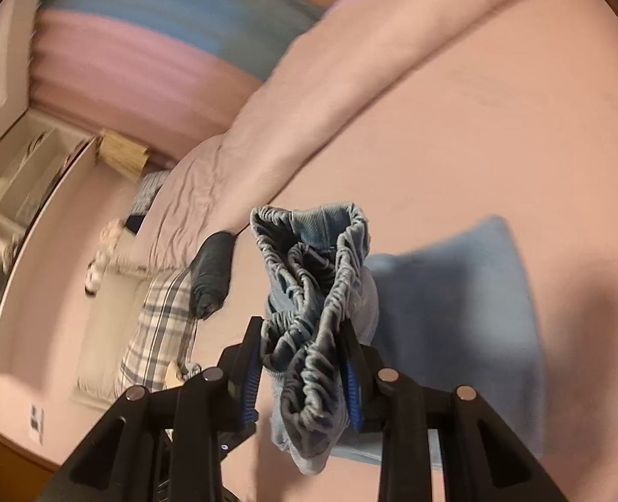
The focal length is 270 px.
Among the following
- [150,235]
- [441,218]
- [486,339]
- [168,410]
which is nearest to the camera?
[168,410]

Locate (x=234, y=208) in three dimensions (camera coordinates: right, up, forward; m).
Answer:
(-0.193, 0.111, 0.667)

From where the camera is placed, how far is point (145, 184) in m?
1.36

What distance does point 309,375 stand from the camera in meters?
0.09

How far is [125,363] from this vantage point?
0.77 metres

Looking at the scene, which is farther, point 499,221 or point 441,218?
point 441,218

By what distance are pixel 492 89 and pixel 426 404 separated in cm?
30.7

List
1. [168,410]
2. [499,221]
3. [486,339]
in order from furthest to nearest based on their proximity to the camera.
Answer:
[499,221]
[486,339]
[168,410]

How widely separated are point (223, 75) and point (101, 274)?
1.23 meters

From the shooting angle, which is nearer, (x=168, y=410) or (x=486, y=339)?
(x=168, y=410)

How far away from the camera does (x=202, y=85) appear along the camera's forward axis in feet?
3.54

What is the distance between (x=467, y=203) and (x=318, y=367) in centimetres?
18.8

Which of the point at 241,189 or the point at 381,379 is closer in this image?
the point at 381,379

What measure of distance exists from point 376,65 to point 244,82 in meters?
1.01

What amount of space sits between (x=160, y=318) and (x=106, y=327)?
548mm

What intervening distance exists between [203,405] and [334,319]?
2.33 inches

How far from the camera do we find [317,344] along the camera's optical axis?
0.323ft

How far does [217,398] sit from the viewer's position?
0.07m

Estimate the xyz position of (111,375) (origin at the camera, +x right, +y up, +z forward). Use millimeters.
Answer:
(-886, -555, 843)

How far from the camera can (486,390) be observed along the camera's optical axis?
0.12m

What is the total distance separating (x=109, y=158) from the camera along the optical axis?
1.28 meters

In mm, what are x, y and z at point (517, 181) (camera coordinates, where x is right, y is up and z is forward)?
(167, 57, 159)

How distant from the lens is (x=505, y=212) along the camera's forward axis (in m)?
0.16
